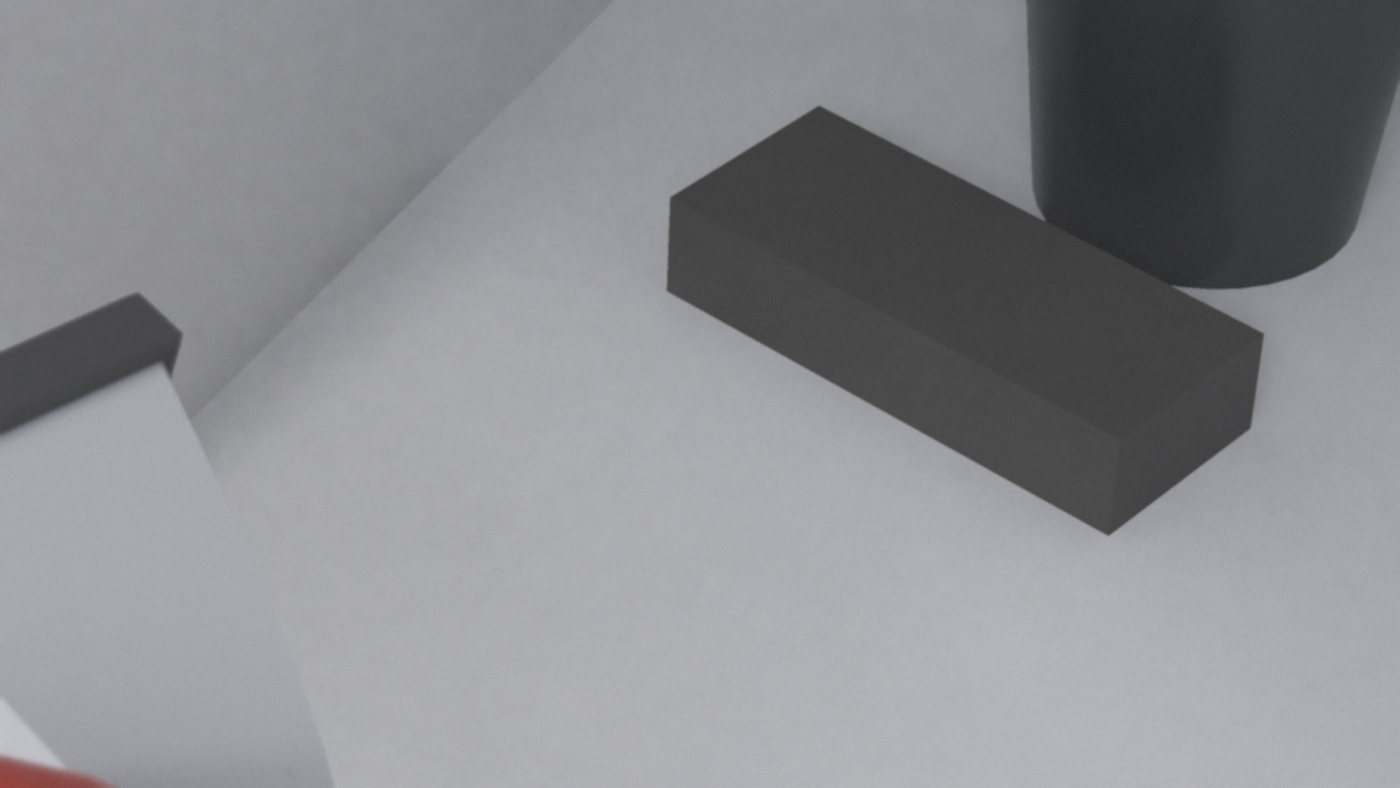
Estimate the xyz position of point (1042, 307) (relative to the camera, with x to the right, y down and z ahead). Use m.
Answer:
(0.055, -0.014, 0.690)

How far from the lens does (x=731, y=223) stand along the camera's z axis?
70.6 cm

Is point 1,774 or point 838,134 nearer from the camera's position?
point 1,774

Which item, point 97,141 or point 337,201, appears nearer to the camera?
point 97,141

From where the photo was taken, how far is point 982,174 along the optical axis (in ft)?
2.473

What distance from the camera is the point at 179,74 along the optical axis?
2.139ft

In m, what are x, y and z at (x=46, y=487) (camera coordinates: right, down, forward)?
(-0.046, 0.007, 0.304)

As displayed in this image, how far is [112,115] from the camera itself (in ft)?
2.090

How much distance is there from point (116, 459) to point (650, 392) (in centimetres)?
39.4

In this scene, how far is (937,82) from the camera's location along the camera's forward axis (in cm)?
77.6

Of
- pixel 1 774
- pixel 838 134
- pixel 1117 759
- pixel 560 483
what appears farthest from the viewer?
pixel 838 134

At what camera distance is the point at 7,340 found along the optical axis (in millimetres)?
629

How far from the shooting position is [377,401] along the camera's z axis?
0.697 m

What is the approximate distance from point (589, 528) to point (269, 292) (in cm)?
7.1

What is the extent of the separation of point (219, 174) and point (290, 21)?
0.027m

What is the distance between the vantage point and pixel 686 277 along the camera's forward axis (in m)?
0.718

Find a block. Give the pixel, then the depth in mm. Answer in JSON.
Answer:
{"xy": [965, 317], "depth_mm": 688}
